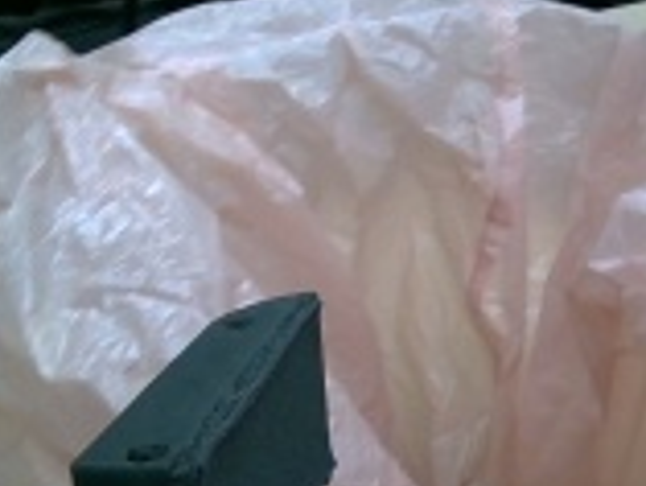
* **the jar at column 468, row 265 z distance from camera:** No jar in this image.
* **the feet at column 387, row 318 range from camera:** Not in this picture.
